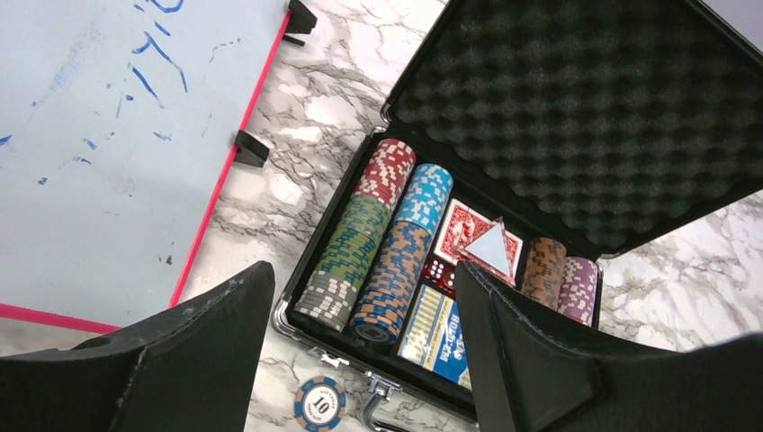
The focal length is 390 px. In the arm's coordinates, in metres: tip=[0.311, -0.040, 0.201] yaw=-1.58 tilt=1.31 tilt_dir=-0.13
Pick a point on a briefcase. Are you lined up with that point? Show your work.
Briefcase: pixel (573, 108)
Spot straight below the gripper: (288, 326)
Error right in the image ≈ 0.198 m
Error up in the image ≈ 0.171 m
Image right, in the arm's axes = (cos(yaw), sin(yaw)) = (cos(-1.58), sin(-1.58)) = (-0.009, -1.000)
Image up, in the arm's axes = (-sin(yaw), cos(yaw)) = (1.000, -0.009)
Move = error right × image right + error up × image up = 0.198 × (-0.009, -1.000) + 0.171 × (1.000, -0.009) = (0.169, -0.200) m
Goal = tip + move = (0.311, -0.040) + (0.169, -0.200) = (0.480, -0.240) m
Length of the move = √(0.169² + (-0.200)²) = 0.262 m
Lined up (within 0.02 m)? 0.262 ≥ 0.02, so no
